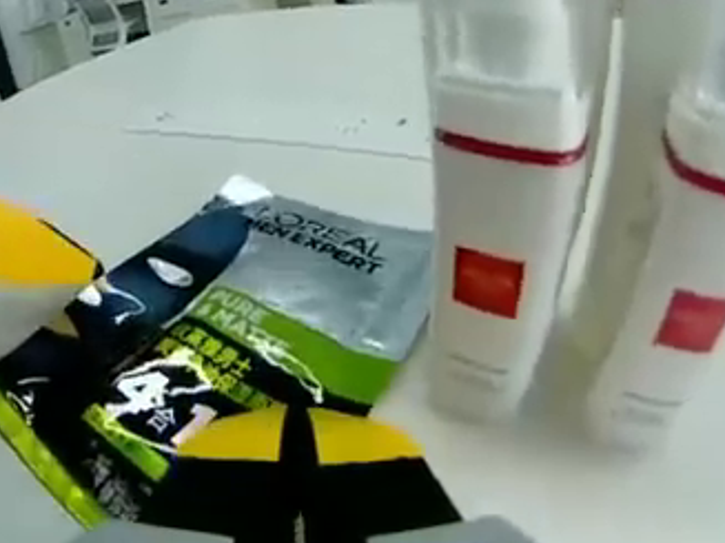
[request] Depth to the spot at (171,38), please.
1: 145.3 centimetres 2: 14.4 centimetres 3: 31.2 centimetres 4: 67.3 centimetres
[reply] 4
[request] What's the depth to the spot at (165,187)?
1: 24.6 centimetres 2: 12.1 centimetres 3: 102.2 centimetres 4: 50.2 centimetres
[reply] 1
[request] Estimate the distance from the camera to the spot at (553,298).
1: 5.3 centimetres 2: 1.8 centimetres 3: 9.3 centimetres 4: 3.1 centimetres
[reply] 3
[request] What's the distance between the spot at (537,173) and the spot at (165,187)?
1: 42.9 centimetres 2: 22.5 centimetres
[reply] 2
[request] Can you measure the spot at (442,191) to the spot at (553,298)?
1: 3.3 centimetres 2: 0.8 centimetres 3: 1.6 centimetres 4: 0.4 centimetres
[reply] 1
